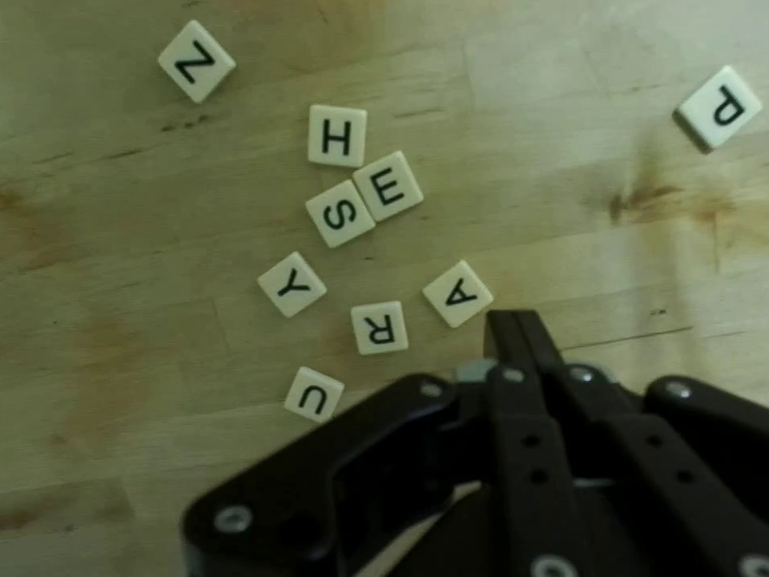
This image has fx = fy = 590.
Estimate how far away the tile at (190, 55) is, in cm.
18.1
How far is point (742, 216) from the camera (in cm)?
19.9
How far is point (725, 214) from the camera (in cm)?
19.9
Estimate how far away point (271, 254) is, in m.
0.214
